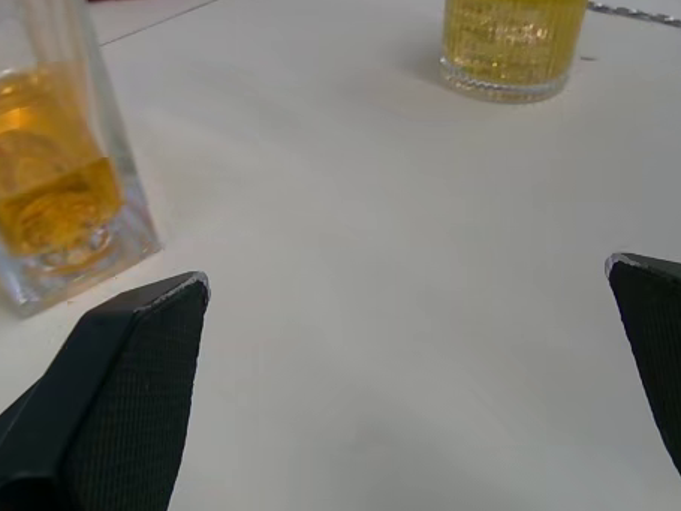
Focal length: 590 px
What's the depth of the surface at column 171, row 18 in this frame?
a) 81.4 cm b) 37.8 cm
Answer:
b
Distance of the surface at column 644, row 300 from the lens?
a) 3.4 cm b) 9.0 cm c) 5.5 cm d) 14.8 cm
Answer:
b
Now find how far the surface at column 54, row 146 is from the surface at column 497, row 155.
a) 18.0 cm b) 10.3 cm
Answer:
a
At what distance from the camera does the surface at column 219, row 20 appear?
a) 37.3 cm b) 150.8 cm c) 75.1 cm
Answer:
a
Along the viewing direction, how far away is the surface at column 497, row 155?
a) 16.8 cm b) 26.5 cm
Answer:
b
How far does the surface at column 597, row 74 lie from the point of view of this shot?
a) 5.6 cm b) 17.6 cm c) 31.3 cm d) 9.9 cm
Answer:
c
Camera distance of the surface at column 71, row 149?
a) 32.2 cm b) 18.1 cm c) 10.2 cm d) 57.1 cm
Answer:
b
